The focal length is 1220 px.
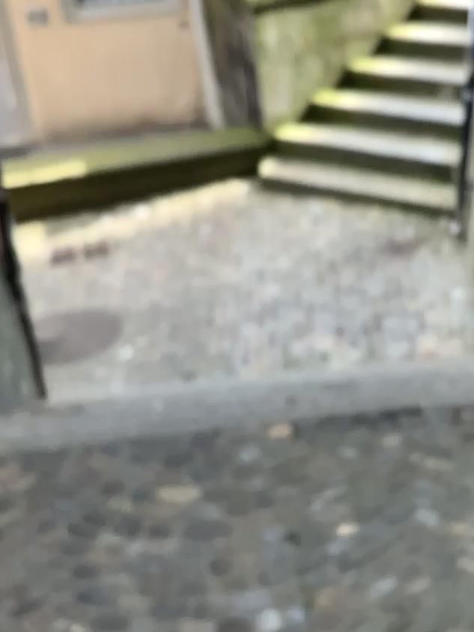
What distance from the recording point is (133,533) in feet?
12.1

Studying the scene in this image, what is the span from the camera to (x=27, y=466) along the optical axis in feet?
13.4

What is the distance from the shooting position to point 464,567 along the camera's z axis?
3341 millimetres

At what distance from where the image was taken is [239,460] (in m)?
3.94

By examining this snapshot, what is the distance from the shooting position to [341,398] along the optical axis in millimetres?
4170

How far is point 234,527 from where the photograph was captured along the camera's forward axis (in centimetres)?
364
